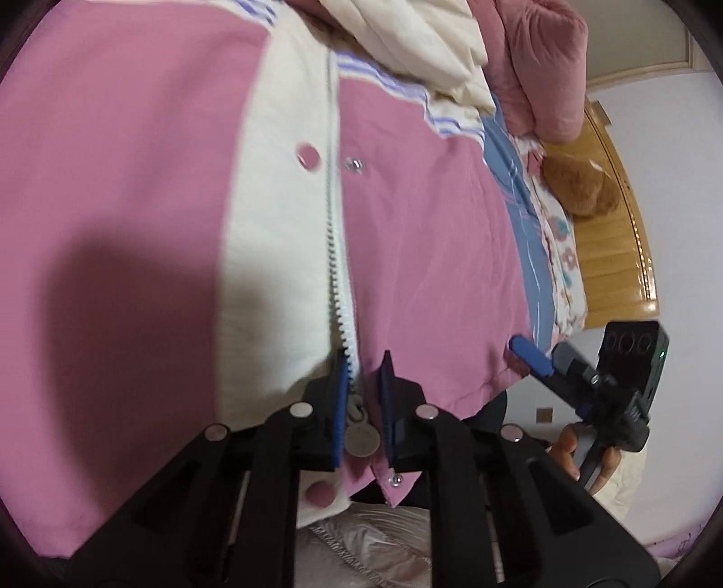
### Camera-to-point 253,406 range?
I'd estimate 0.089 m.

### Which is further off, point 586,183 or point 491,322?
The more distant is point 586,183.

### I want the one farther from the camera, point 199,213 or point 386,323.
Point 386,323 is further.

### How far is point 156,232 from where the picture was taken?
Its depth is about 0.069 m.

